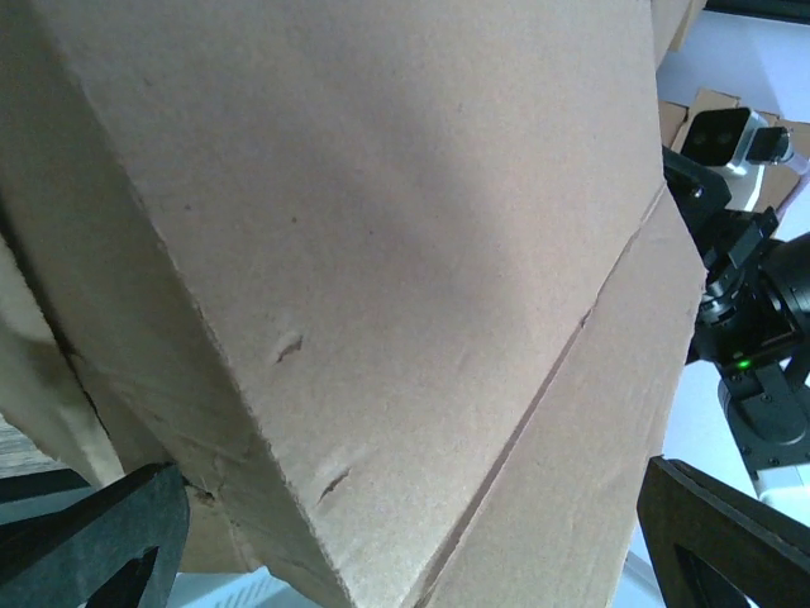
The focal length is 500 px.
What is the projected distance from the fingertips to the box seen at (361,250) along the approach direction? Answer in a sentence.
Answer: In the gripper's forward direction, the gap from the tips to the box seen at (361,250) measures 0.012 metres.
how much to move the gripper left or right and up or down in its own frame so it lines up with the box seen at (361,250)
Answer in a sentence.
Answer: The in-plane displacement from the gripper axis to the box seen at (361,250) amounts to 0.009 metres to the left and 0.044 metres up.
